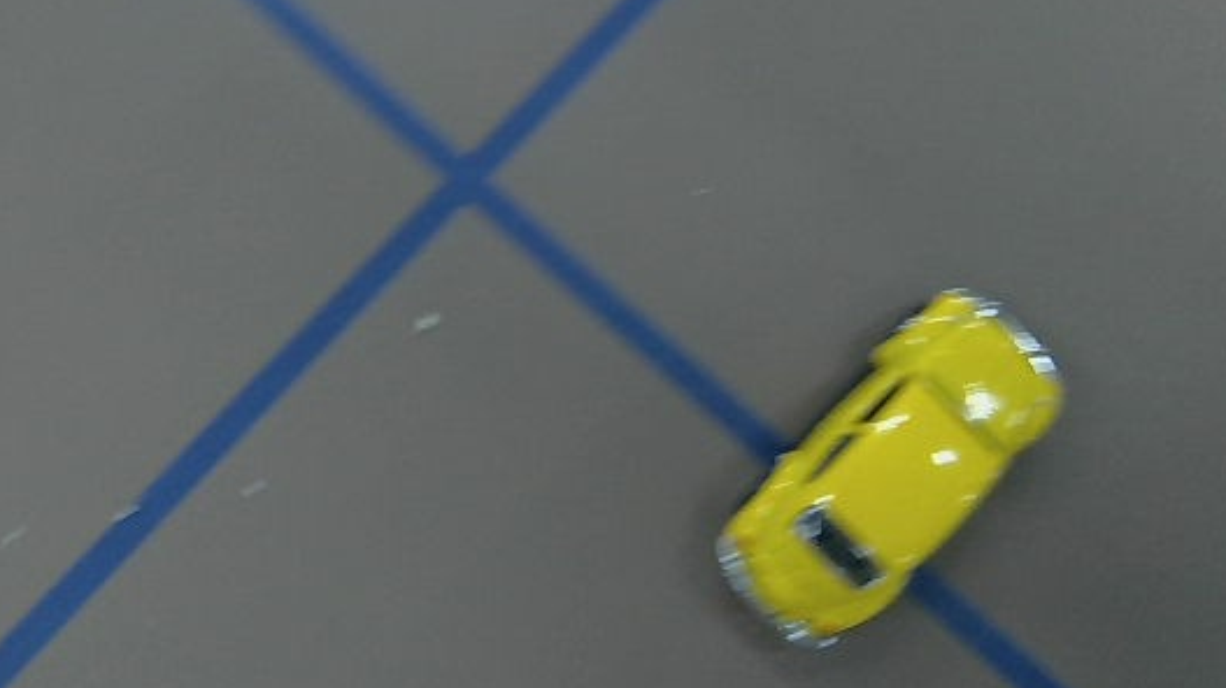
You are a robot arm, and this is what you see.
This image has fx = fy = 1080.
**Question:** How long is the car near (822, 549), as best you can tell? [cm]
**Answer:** 11.5

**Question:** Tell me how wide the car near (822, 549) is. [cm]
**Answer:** 4.8

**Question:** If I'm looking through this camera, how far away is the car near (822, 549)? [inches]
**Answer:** 11.6

